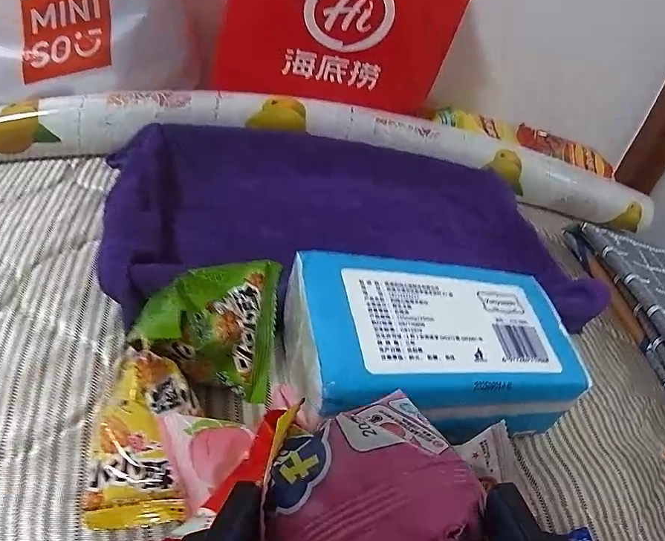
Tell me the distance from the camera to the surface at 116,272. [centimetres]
~22.1 cm
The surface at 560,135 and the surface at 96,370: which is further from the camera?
The surface at 560,135
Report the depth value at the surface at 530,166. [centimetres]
~48.5 cm
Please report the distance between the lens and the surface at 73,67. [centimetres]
~33.7 cm
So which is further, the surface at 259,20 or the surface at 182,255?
The surface at 259,20
